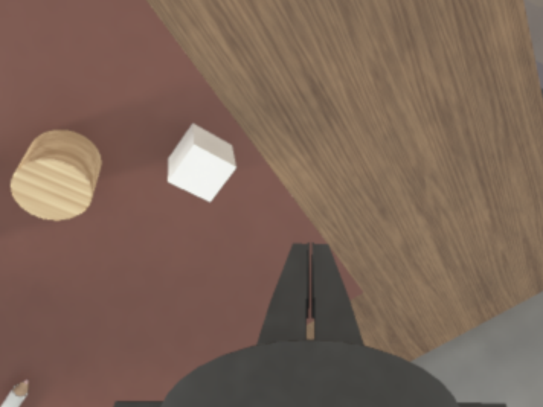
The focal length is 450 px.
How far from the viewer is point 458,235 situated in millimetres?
416

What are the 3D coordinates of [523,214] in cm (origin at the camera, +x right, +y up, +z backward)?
(24.1, -1.0, -41.5)

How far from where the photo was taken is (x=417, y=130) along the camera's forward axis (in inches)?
13.50

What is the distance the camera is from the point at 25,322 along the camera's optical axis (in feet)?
1.266

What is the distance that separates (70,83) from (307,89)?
0.487 feet

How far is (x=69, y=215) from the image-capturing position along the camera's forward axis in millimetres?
290

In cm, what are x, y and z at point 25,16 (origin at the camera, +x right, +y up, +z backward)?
(-13.5, 10.4, -26.0)

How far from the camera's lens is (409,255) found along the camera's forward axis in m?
0.420

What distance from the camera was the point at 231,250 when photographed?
380 millimetres

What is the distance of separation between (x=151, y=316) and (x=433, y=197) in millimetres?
266

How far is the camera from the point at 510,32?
1.014 feet

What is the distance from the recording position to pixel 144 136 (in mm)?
311
